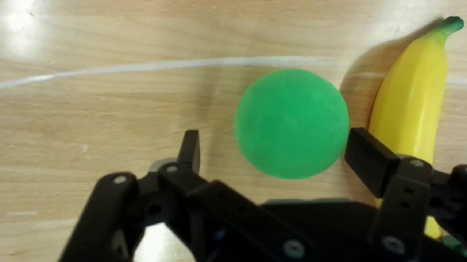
The green ball has a width of 5.6 cm.
In this photo, of the green ball and the banana, the more distant one is the banana.
